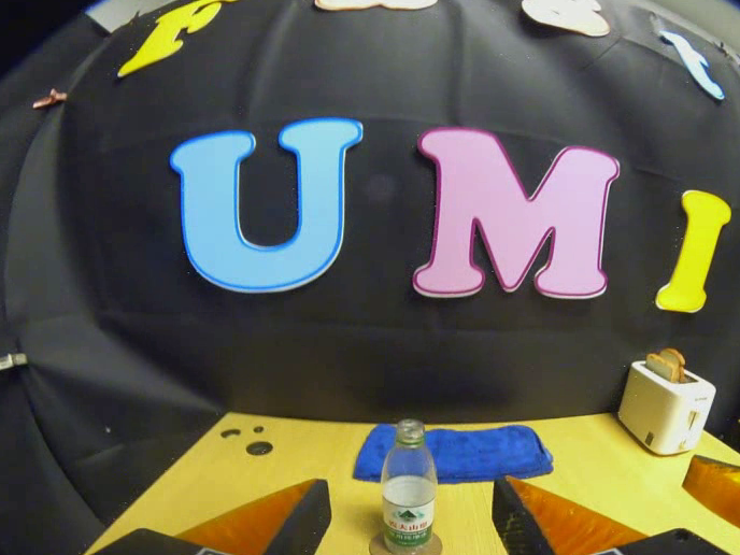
between point column 247, row 512 and the white toaster located at column 666, row 406 which is further from camera
Reply in plain English.
Comparing how far point column 247, row 512 and the white toaster located at column 666, row 406 are from the camera, the farther is the white toaster located at column 666, row 406.
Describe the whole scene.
A light yellow table stands in front of a black fabric backdrop decorated with large blue, pink and yellow letters. On the table are a clear bottle with a label, a folded blue cloth and a white toaster with bread in it. Black and orange gripper fingers reach in from the bottom of the view.
How far from the camera would you say the round coaster located at column 406, row 552 is? Reply in plain English.
The depth of the round coaster located at column 406, row 552 is 0.251 m.
What's the z-distance of the blue towel located at column 455, row 453 from the camera? Reply in plain English.
In this image, the depth of the blue towel located at column 455, row 453 is roughly 0.444 m.
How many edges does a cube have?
Twelve edges
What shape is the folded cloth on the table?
The folded cloth is roughly a long rectangle.
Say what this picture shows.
It shows a gripper's view of a table holding a bottle, a blue cloth and a toaster, with big colorful letters on a black backdrop behind it.
